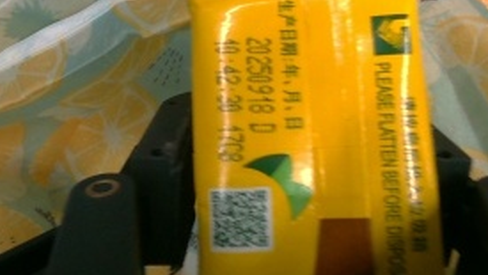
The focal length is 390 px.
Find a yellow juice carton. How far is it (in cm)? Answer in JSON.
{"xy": [320, 235], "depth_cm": 6.7}
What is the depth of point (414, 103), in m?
0.070
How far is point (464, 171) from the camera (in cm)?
7.5
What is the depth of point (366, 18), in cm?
7.2
